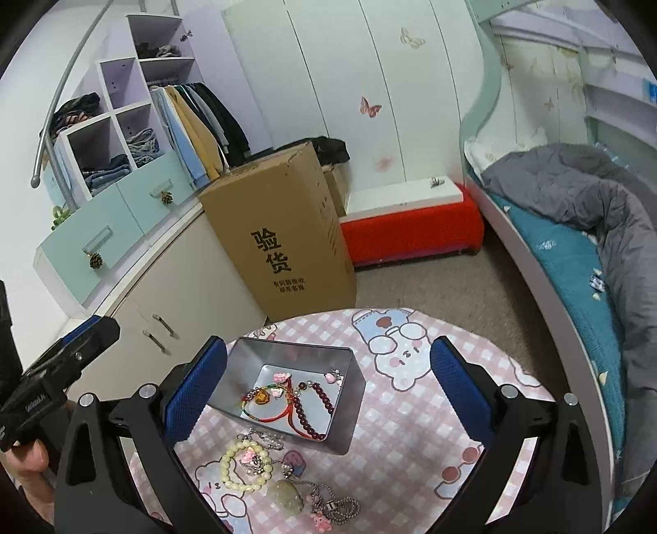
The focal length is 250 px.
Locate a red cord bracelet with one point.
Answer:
(266, 406)

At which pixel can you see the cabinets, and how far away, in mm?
(172,295), 765 mm

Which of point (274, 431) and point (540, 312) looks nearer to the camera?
point (274, 431)

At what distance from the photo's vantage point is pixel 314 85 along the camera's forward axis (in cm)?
114.9

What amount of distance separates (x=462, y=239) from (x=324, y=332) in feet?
3.95

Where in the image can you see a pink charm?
(322, 522)

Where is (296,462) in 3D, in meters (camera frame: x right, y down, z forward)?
(-0.032, 0.202, 0.206)

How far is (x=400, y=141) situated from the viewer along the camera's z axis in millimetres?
1300

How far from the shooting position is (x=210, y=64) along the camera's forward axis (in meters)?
1.00

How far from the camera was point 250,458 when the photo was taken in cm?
21.6

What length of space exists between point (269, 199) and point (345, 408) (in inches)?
31.38

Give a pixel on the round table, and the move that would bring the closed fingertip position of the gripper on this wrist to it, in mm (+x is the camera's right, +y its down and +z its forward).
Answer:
[415,414], offset (87, 111, 84)

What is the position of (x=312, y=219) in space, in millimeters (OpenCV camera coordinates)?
(-54, -177, 914)

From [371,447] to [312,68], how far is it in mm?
1559

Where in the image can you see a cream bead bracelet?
(237, 464)

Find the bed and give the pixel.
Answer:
[573, 234]

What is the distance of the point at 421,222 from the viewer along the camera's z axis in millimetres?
1223

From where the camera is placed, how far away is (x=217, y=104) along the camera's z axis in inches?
42.00

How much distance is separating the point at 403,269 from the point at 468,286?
0.40 metres

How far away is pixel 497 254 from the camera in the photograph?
4.132ft

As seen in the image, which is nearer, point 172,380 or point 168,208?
point 172,380

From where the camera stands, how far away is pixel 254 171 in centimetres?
82.6

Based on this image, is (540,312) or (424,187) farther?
(424,187)
